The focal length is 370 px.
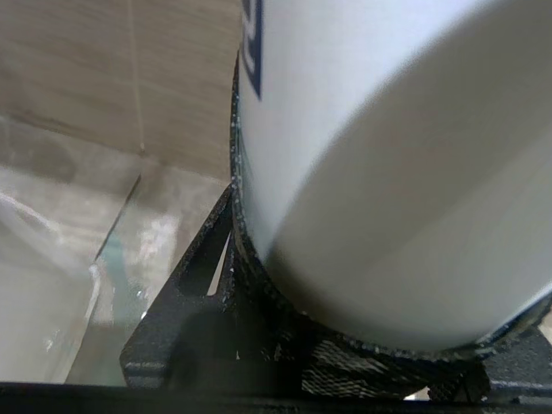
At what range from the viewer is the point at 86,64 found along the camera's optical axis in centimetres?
34.9

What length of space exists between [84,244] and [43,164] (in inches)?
4.41

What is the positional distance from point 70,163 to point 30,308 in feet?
0.542

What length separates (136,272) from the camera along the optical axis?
37.4 cm

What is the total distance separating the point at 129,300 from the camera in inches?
14.21

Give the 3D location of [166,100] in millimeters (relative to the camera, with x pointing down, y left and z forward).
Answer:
(-103, 107, 362)

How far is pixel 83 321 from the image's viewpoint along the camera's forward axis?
0.342 m

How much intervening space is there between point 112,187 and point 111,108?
0.088 m

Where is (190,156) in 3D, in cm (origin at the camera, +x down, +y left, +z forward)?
(-5.7, 9.8, 42.3)

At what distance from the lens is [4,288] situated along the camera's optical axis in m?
0.336

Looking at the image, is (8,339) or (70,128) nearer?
(8,339)

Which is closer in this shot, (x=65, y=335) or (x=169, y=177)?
(x=65, y=335)

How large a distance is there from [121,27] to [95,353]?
283mm

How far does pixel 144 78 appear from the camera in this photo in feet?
1.135

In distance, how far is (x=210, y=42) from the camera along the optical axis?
0.974 feet

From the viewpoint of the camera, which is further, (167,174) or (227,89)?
(167,174)

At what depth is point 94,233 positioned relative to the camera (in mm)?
386

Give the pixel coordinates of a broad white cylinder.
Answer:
[394,173]
